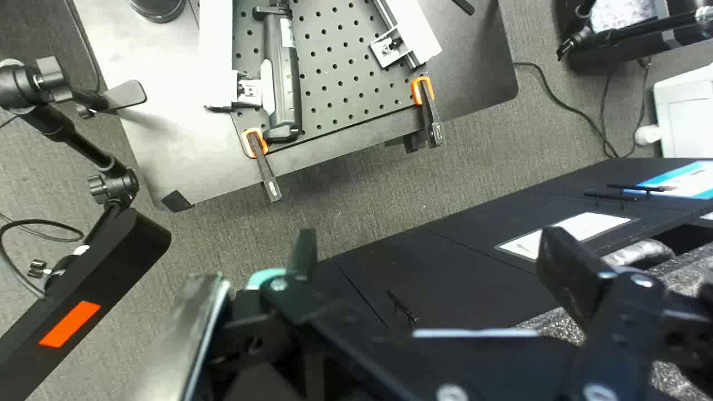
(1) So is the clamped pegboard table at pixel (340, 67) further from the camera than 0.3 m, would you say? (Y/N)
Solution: Y
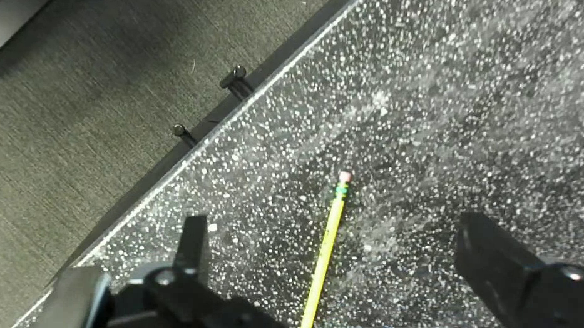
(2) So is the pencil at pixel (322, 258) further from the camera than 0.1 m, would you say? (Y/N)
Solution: Y
